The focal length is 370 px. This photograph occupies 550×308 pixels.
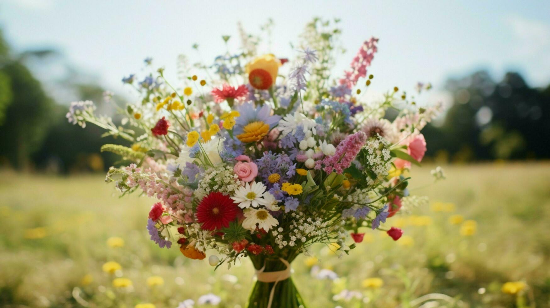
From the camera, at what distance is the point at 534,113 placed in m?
18.6

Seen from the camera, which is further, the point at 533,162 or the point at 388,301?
the point at 533,162

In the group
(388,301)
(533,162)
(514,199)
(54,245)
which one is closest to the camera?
(388,301)

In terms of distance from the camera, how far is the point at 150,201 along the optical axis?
4828mm

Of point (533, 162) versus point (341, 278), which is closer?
point (341, 278)

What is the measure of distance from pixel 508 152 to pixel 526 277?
16.0m

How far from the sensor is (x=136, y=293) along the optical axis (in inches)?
93.9

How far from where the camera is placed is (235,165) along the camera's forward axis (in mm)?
1028

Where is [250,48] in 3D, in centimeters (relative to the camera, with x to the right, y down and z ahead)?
(-9, -41, 145)

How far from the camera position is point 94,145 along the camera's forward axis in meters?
15.3

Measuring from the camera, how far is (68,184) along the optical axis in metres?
7.74

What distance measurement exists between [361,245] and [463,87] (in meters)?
22.6

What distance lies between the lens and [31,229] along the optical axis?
4.36 metres

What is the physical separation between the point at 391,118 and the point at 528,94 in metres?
22.3

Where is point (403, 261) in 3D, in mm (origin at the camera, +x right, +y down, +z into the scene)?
(1005, 834, 2898)

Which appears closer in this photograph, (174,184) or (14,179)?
(174,184)

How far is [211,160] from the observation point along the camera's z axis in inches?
44.0

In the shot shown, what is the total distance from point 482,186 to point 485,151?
49.1 ft

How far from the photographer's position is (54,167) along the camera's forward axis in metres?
9.63

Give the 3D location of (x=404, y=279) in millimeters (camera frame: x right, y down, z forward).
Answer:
(722, 700, 2078)

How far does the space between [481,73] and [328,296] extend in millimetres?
24195

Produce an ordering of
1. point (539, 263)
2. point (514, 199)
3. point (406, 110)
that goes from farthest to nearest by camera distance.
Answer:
point (514, 199)
point (539, 263)
point (406, 110)

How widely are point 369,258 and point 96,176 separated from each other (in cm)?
808
